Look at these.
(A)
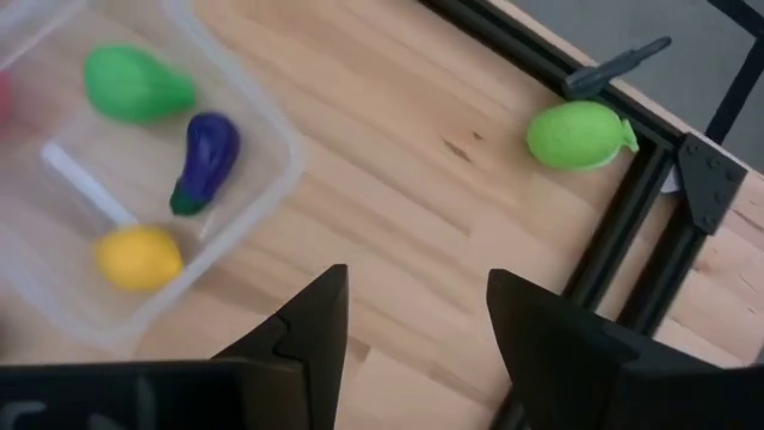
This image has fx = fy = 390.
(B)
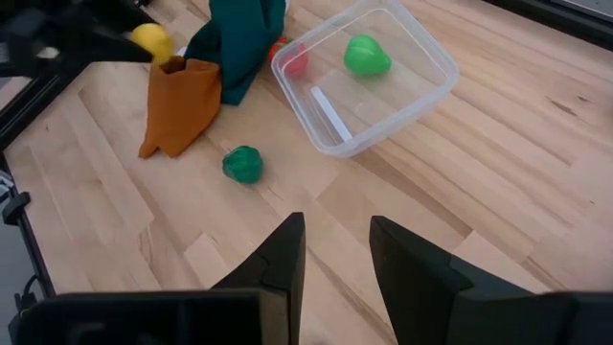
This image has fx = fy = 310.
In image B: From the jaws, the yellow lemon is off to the left as seen in the photo.
